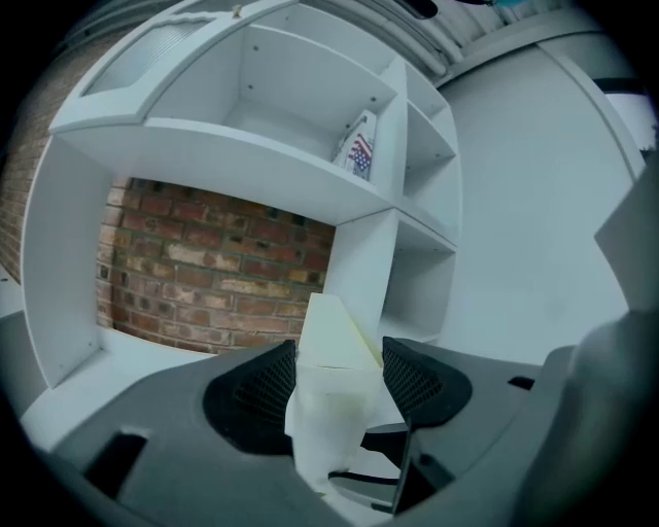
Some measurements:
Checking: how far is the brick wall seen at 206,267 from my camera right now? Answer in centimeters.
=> 37 cm
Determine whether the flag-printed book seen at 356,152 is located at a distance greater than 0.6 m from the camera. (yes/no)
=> No
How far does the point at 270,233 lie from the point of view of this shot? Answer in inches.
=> 17 in
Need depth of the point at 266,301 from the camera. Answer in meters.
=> 0.44 m
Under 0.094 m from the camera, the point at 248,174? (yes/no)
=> No
